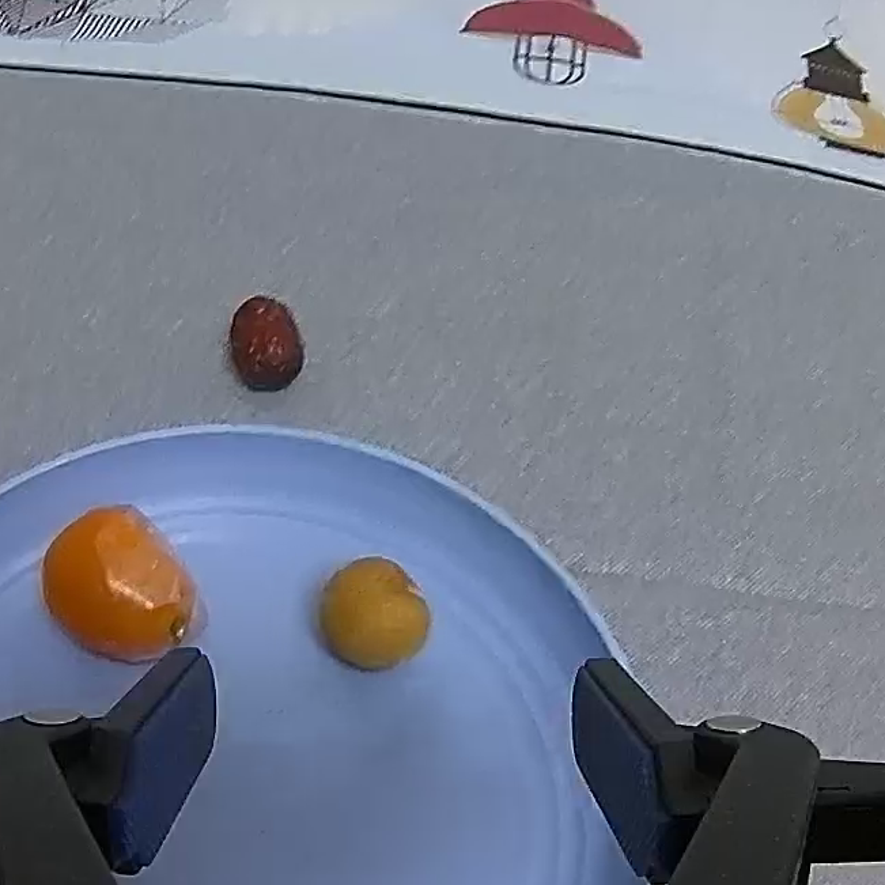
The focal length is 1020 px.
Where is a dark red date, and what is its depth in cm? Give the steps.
Position in the image: (264, 343)
Endpoints: (266, 295), (266, 392)
Size in the image = 392 − 295 = 97 px
Actual size ≈ 3.0 cm
Distance = focal length × actual size / size in the image = 1020 × 3.0 / 97 = 31.5 cm
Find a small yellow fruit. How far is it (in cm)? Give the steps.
Position in the image: (373, 611)
Endpoints: (346, 566), (396, 665)
Size in the image = √((396 − 346)² + (665 − 566)²) = 111 px
Actual size ≈ 2.7 cm
Distance = focal length × actual size / size in the image = 1020 × 2.7 / 111 = 24.8 cm
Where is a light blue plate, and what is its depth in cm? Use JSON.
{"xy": [513, 560], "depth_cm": 25.2}
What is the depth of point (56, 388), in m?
0.309
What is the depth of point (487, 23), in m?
0.435
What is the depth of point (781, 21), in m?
0.434
